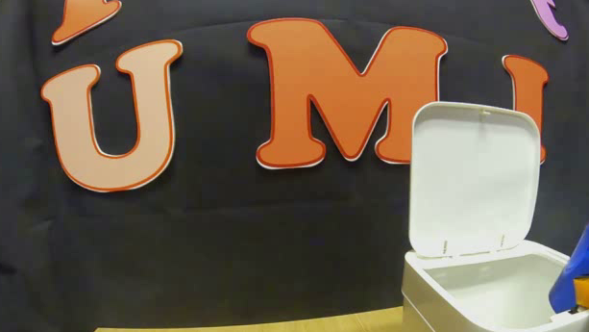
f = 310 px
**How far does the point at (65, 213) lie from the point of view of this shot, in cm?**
Close to 54.9 centimeters.

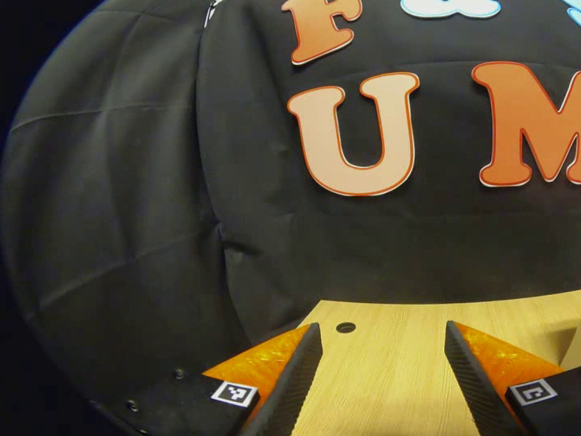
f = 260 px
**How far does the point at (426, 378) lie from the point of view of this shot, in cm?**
Close to 38.6 centimeters.

